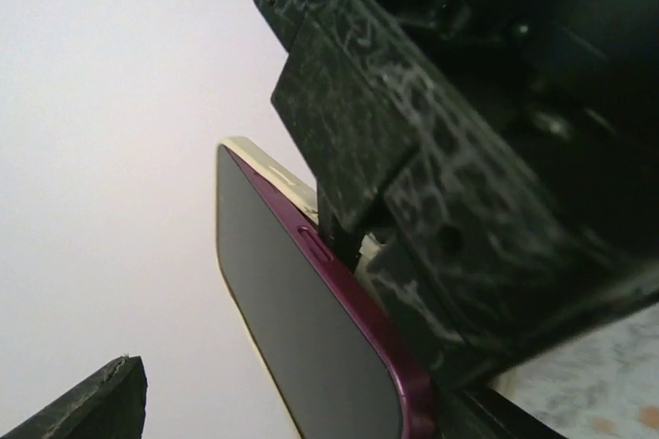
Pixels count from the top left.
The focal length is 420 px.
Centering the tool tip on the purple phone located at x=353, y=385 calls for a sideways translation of 18mm to the right.
